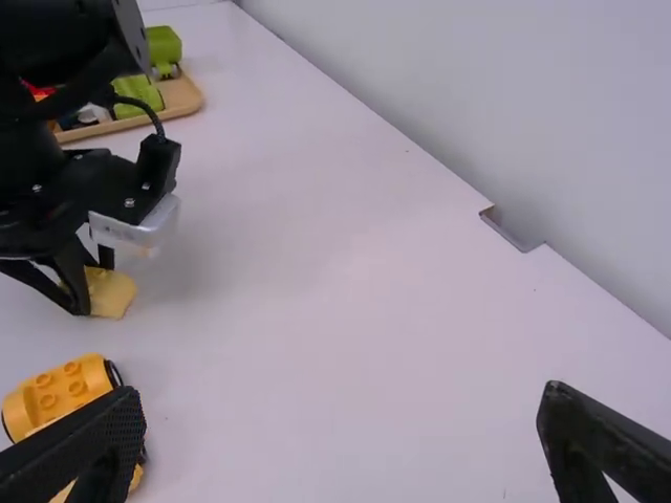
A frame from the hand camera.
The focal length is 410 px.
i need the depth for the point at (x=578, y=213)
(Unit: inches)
15
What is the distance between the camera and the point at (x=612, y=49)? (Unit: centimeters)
32
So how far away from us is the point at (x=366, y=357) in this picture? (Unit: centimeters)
31
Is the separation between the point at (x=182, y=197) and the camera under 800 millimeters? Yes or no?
yes
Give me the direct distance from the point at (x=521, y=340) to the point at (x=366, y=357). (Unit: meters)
0.13
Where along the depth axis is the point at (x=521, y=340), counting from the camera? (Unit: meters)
0.33
